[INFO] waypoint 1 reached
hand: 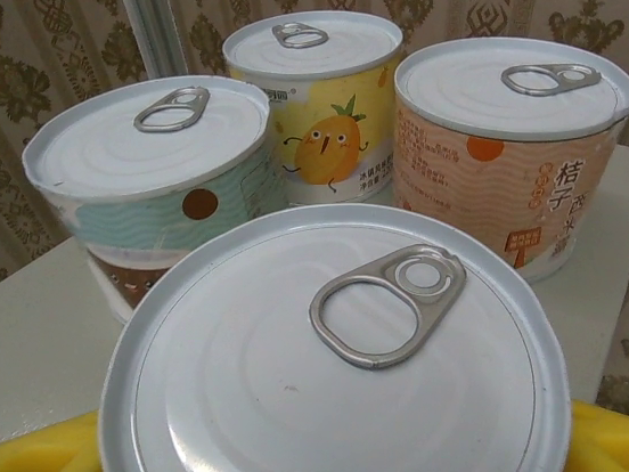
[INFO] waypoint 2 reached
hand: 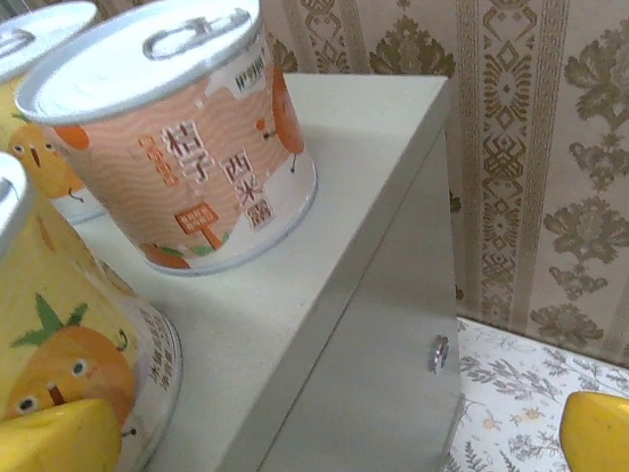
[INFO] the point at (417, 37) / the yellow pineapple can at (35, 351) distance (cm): 31
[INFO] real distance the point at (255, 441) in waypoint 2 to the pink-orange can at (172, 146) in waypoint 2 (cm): 8
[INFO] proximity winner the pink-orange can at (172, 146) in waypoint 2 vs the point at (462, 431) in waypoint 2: pink-orange can at (172, 146) in waypoint 2
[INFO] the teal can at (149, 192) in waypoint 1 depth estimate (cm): 11
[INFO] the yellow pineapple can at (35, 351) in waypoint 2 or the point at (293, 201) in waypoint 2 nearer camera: yellow pineapple can at (35, 351) in waypoint 2
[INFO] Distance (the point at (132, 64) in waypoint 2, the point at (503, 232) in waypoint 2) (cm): 35
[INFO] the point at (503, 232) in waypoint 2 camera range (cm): 40
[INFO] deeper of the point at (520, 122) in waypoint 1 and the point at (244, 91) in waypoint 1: point at (244, 91) in waypoint 1
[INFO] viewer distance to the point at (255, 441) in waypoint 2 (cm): 12
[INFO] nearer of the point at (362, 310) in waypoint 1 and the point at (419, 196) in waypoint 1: point at (362, 310) in waypoint 1
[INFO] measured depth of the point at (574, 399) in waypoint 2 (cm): 9
